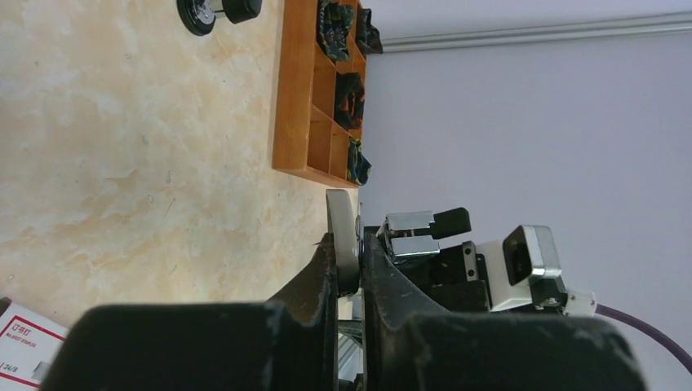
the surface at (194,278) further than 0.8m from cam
nope
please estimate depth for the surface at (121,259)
0.262m
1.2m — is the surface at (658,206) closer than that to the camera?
yep
